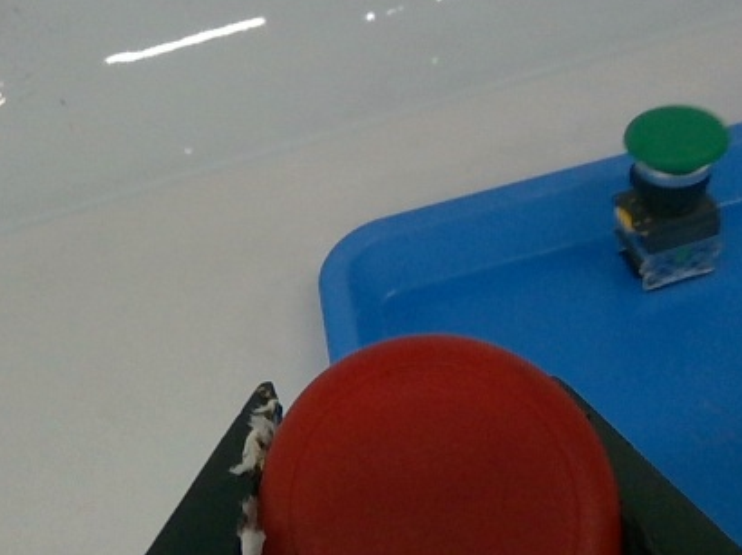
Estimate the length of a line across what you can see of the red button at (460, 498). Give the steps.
Actual size ≈ 3.5 cm
Opposite edges: (261, 498), (616, 498)
Size in the image = 616 − 261 = 355 px
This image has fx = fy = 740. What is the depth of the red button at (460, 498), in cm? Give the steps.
Depth = focal length × actual size / size in the image = 740 × 3.5 / 355 = 7.3 cm
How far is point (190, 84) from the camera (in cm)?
46.9
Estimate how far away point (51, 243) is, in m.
0.456
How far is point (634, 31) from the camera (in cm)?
47.7
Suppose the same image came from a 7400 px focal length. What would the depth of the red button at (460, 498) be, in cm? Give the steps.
Depth = focal length × actual size / size in the image = 7400 × 3.5 / 355 = 73.0 cm
